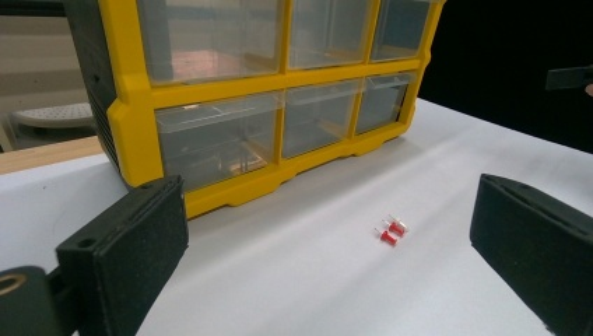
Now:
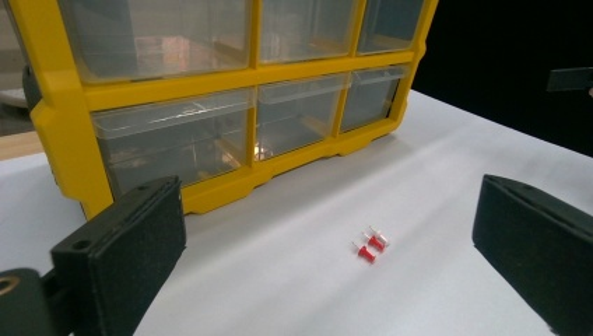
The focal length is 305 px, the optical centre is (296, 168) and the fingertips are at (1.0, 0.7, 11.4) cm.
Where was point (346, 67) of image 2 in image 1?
[360, 73]
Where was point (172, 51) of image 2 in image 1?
[209, 61]
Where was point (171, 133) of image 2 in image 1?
[209, 134]
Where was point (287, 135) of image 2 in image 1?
[307, 137]
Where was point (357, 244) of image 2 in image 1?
[379, 229]
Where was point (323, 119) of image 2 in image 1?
[339, 123]
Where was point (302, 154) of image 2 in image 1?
[322, 154]
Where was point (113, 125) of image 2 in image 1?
[171, 121]
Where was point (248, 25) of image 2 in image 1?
[279, 36]
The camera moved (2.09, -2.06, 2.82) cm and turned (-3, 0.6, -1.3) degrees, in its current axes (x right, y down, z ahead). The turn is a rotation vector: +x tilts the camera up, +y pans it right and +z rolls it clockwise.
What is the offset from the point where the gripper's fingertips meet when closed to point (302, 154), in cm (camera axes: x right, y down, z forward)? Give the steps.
In image 1: (322, 154)
Lens distortion: small
Without the rotation = (322, 154) rotated by (3, -0.6, 1.3) degrees = (319, 139)
Parallax in x = 319 − 302 = 17 px
Pixels from centre = 319 − 296 = 23 px
Depth = (focal length × move right − pixels from centre × move ahead) / parallax = (305 × 2.09 − 23 × 2.82) / 17 = (637.45 − 64.86) / 17 = 572.59 / 17 = 33.7 cm
Right of the camera = (x − centre x) × depth / focal length = (302 − 296) × 33.7 / 305 = 0.7 cm
Down from the camera = (y − centre y) × depth / focal length = (154 − 168) × 33.7 / 305 = -1.5 cm
Offset = (right, down, depth) − fingertips = (0.7, -1.5, 33.7) − (1.0, 0.7, 11.4) = (-0.3, -2.2, 22.3) cm
Would the fingertips close on that exact spot? no
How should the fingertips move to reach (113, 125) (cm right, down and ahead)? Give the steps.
In image 1: (171, 121)
Lens distortion: small
Without the rotation = (171, 121) rotated by (3, -0.6, 1.3) degrees = (167, 101)
Parallax in x = 167 − 113 = 54 px
Pixels from centre = 167 − 296 = -129 px
Depth = (focal length × move right − pixels from centre × move ahead) / parallax = (305 × 2.09 − (-129) × 2.82) / 54 = (637.45 − (-363.78)) / 54 = 1001.23 / 54 = 18.5 cm
Right of the camera = (x − centre x) × depth / focal length = (113 − 296) × 18.5 / 305 = -11.1 cm
Down from the camera = (y − centre y) × depth / focal length = (125 − 168) × 18.5 / 305 = -2.6 cm
Offset = (right, down, depth) − fingertips = (-11.1, -2.6, 18.5) − (1.0, 0.7, 11.4) = (-12.1, -3.3, 7.1) cm
Would the fingertips close on that exact spot? no
